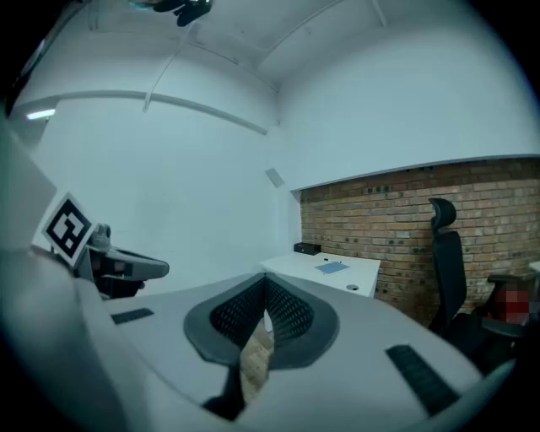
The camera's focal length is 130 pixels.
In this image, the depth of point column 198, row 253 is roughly 88 centimeters.
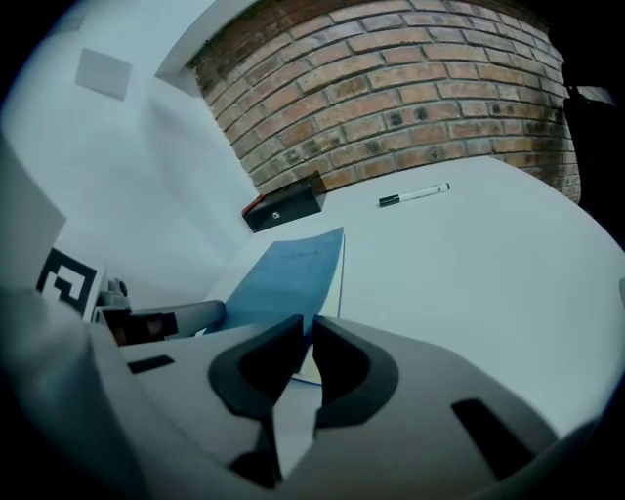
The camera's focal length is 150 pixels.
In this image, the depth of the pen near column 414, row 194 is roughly 24 centimeters.
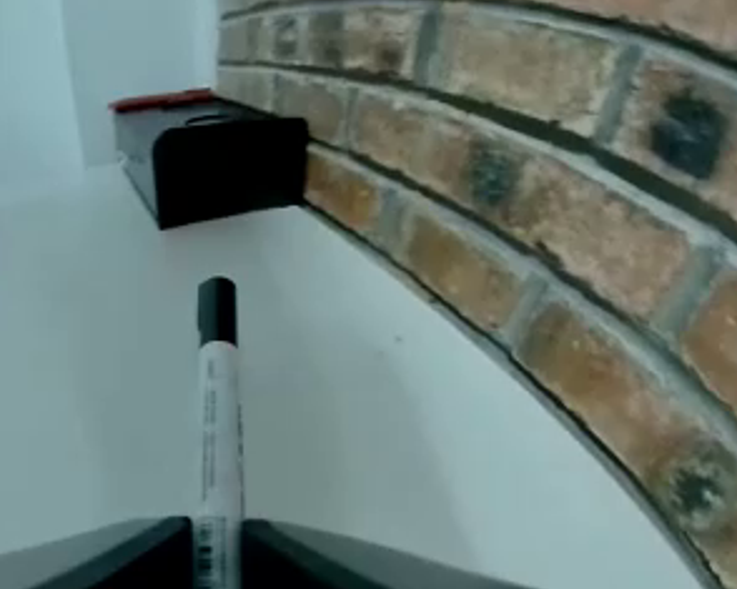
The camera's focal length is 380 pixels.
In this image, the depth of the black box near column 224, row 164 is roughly 30 centimeters.
